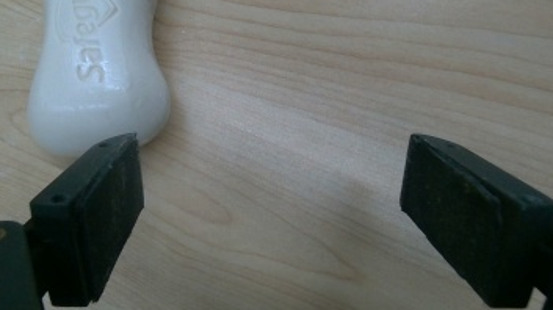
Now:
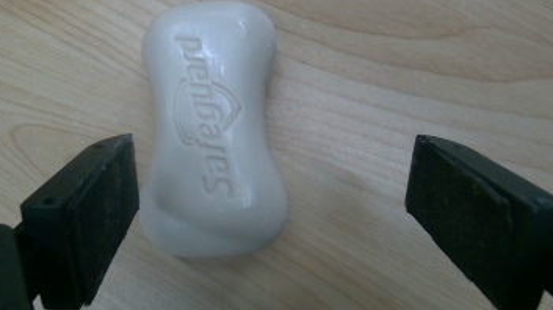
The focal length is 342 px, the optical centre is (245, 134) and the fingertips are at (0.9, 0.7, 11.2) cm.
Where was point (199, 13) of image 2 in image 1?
out of view
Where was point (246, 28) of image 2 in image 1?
out of view
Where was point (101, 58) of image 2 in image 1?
[11, 6]
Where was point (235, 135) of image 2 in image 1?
[109, 30]
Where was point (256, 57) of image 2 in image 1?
out of view
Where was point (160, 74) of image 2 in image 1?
out of view
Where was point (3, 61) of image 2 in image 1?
out of view
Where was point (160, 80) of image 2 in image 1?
out of view
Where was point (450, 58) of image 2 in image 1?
out of view
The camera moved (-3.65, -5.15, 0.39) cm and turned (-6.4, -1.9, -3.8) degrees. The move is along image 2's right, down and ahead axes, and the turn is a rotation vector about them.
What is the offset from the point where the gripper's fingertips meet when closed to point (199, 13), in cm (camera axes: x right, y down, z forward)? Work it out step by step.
Match in image 1: out of view, so can't triangulate
Estimated depth: about 11.9 cm
Right of the camera = (x - centre x) * depth / focal length = (199 - 245) * 11.9 / 342 = -1.6 cm
Down from the camera = (y - centre y) * depth / focal length = (13 - 134) * 11.9 / 342 = -4.2 cm
From the fingertips = (right, down, depth) - fingertips = (-1.6, -4.2, 11.9) - (0.9, 0.7, 11.2) = (-2.5, -4.9, 0.7) cm
Between the fingers? no
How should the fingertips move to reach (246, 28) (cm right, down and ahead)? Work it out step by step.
Match in image 1: out of view, so can't triangulate
Estimated depth: about 11.9 cm
Right of the camera = (x - centre x) * depth / focal length = (246 - 245) * 11.9 / 342 = 0.0 cm
Down from the camera = (y - centre y) * depth / focal length = (28 - 134) * 11.9 / 342 = -3.7 cm
From the fingertips = (right, down, depth) - fingertips = (0.0, -3.7, 11.9) - (0.9, 0.7, 11.2) = (-0.9, -4.4, 0.7) cm
Between the fingers? no
